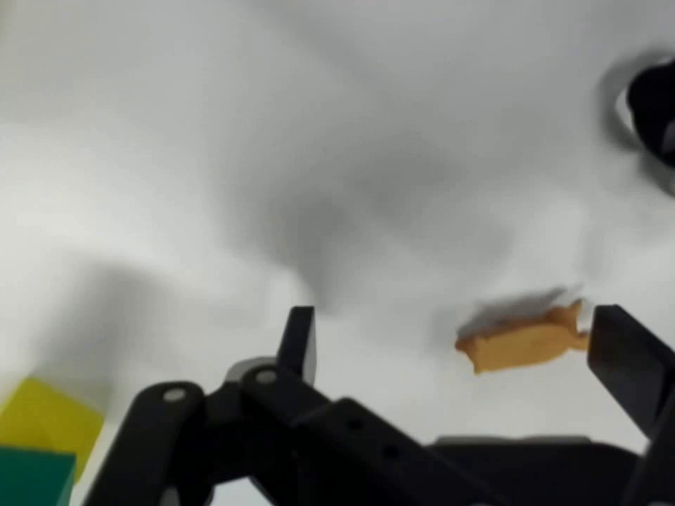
> closest to cam between the spot at pixel (524, 102) and the spot at pixel (121, 431)?
spot at pixel (121, 431)
> Find the distance between the spot at pixel (221, 295) and the camera. [cm] Just the number.
16.7
> Which object, the spot at pixel (84, 101) or the spot at pixel (413, 185), has more distance to the camera?
spot at pixel (413, 185)
